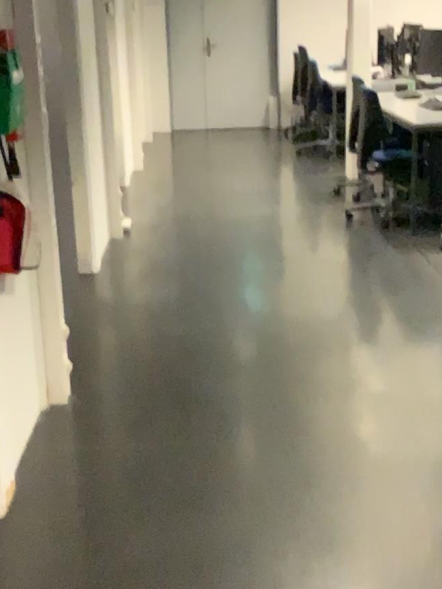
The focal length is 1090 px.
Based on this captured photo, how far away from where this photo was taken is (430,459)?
12.2ft

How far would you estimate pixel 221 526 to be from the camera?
10.7ft

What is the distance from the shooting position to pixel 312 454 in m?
3.78

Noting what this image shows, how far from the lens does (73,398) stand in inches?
174

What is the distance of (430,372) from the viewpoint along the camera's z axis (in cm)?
460

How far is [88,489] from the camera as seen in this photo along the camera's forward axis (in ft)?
11.6

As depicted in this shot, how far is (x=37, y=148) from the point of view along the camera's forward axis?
4.02 m
